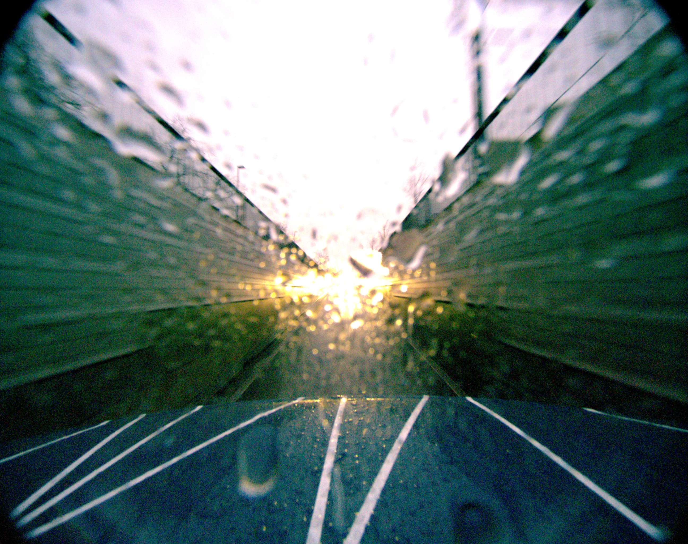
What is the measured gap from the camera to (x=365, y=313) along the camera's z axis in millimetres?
9625

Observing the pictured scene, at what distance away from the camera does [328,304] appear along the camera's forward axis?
43.2ft

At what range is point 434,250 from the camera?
574 centimetres

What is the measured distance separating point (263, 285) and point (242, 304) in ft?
5.67

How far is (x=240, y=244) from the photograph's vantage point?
6.25m

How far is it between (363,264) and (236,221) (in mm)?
47059

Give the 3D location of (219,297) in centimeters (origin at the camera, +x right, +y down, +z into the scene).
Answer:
(-273, 48, 523)

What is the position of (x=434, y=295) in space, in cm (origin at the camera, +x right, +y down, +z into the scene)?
(212, 50, 572)

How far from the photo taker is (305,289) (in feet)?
53.0

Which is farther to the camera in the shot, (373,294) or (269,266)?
(373,294)

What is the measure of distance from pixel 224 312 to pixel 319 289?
19.3 metres

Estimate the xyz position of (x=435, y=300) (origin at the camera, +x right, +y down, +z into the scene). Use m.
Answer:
(2.11, 0.60, 5.68)

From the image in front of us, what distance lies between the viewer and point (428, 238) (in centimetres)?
609

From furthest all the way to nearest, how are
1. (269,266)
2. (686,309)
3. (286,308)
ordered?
(286,308) → (269,266) → (686,309)

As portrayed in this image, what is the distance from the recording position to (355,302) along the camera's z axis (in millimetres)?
13334

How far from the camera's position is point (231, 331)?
575cm

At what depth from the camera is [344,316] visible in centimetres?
907

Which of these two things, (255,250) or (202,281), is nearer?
(202,281)

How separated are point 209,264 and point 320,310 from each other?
6.49 meters

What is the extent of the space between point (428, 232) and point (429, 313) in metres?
2.09

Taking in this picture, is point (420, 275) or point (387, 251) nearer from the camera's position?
point (420, 275)

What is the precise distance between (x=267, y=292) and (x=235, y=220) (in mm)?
2885

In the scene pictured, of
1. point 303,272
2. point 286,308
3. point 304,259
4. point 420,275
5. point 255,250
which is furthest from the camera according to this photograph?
point 304,259
